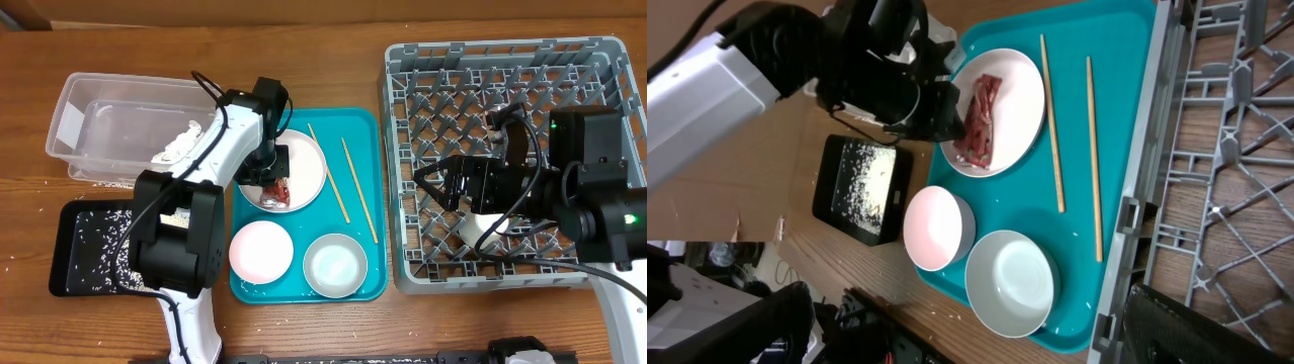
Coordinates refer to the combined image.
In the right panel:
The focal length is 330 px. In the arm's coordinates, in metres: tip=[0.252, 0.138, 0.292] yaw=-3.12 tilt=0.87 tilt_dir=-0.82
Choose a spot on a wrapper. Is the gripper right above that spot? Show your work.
Wrapper: pixel (981, 121)
Going straight down, the gripper lands at: (1150, 258)
Offset right in the image ≈ -0.206 m
Offset up in the image ≈ 0.185 m
Image right, in the arm's axes = (cos(yaw), sin(yaw)) = (cos(-3.12), sin(-3.12)) = (-1.000, -0.022)
Image up, in the arm's axes = (-sin(yaw), cos(yaw)) = (0.022, -1.000)
Move = offset right * image right + offset up * image up = -0.206 * (-1.000, -0.022) + 0.185 * (0.022, -1.000) = (0.210, -0.180) m
Target = tip + move = (0.252, 0.138) + (0.210, -0.180) = (0.462, -0.042) m
Distance to move = sqrt(0.210^2 + (-0.180)^2) = 0.277 m
Lined up (within 0.02 m)? 0.277 >= 0.02, so no
